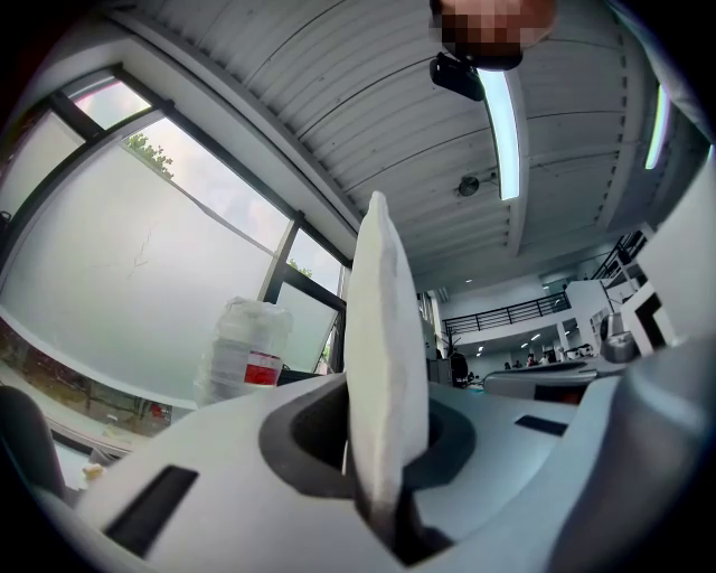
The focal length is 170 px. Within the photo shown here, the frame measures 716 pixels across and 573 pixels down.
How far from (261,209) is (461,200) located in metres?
2.01

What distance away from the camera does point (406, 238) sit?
2141 mm

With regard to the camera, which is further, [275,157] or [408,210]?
[408,210]

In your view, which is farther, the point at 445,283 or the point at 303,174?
the point at 445,283

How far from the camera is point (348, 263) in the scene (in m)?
2.15

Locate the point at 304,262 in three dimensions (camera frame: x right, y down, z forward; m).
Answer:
(-0.520, -0.258, 1.623)

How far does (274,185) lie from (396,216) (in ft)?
4.36

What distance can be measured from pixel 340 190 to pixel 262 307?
1.53 meters

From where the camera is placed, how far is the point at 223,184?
3.274ft

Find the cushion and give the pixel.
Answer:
[386,358]

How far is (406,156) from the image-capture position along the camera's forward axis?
49.83 inches

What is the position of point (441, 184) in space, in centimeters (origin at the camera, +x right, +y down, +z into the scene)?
(84.3, -105.3, 144.6)

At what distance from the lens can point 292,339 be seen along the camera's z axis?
1.37 m

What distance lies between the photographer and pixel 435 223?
6.155 feet

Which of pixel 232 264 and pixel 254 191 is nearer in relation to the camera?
pixel 232 264

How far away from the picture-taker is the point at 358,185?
156.8cm

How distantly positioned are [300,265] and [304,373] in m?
0.96

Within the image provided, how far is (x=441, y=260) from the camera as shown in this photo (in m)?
2.43
